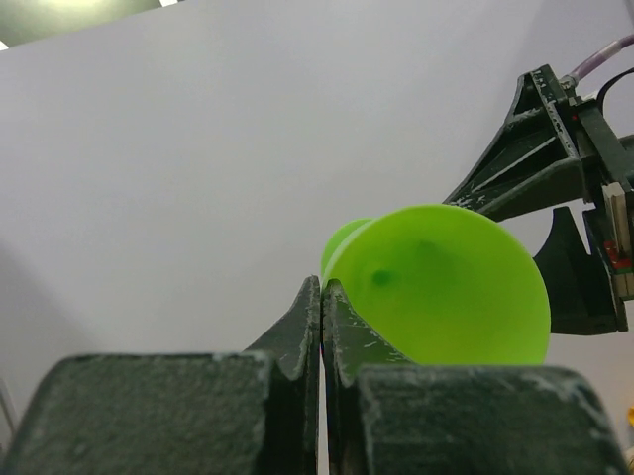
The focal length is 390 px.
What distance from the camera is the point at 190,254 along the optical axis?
0.593 meters

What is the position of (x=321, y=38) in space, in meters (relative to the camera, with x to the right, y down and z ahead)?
(-0.001, -0.326, 0.626)

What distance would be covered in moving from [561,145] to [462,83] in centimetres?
52.6

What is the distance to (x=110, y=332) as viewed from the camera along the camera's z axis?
576 mm

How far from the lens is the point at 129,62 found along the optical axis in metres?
0.586

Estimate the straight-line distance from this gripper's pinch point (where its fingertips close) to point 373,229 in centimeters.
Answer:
3.7

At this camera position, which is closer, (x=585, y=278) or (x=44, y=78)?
(x=585, y=278)

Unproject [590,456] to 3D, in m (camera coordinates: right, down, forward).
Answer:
(0.020, 0.017, 0.029)

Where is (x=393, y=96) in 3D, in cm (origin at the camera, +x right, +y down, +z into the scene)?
(11.9, -23.5, 64.1)

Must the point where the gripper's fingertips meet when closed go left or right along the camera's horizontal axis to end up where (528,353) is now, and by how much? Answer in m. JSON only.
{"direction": "right", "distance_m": 0.077}

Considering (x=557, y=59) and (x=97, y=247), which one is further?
(x=557, y=59)

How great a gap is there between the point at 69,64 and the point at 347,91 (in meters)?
0.425

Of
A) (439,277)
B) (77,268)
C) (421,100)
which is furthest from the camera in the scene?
(421,100)

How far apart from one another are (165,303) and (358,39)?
1.719 ft

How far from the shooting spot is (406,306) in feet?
0.637

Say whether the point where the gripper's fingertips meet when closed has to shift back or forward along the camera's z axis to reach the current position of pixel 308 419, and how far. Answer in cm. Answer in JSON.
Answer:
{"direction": "back", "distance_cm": 9.3}

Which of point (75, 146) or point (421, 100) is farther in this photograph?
point (421, 100)

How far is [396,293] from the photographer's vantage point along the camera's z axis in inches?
7.71

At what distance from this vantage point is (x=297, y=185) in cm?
61.6

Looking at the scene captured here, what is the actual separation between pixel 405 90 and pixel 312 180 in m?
0.221

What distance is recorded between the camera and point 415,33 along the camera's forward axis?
25.64 inches

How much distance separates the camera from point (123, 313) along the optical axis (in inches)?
22.79

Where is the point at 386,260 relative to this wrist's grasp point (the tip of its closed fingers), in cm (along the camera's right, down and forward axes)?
(3.1, -0.8, 4.1)

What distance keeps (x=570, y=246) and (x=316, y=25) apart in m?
0.541

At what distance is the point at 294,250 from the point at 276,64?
0.298 metres

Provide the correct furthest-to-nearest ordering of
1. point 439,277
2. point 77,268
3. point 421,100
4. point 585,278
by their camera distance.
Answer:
point 421,100
point 77,268
point 585,278
point 439,277

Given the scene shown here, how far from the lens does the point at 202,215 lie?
1.958 ft
